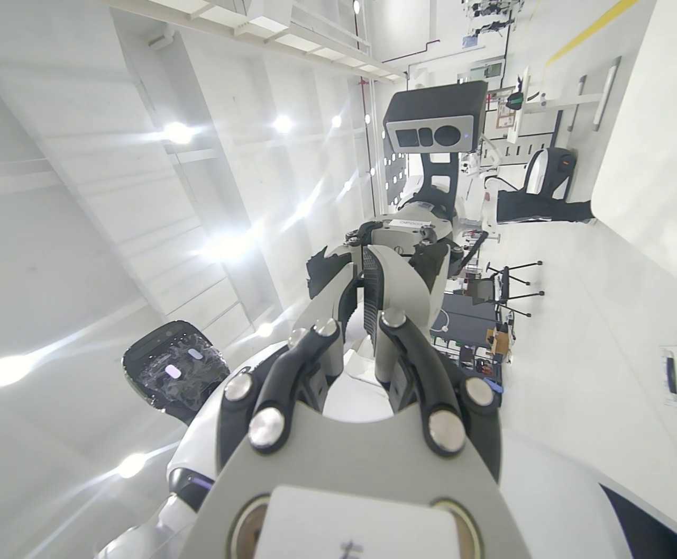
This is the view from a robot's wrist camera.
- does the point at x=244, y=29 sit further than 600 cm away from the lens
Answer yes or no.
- No
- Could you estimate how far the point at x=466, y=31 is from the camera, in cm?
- 536 cm
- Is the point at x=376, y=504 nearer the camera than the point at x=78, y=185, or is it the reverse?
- The point at x=376, y=504
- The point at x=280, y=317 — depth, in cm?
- 466 cm
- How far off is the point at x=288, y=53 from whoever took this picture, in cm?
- 393 cm
